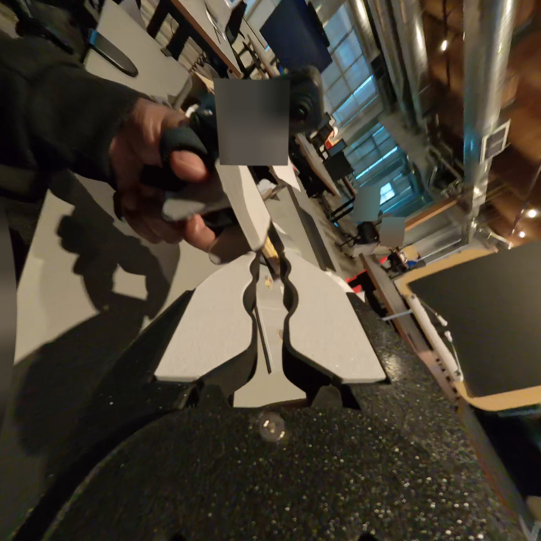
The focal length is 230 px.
From the camera, how far is point [142, 26]?
52.3 inches

Which one is less deep in the scene, point [148, 362] or the plate at [270, 254]?
Point [148, 362]

Check whether point [414, 321] lies at a greater depth than point [415, 44]. Return a boolean.
False

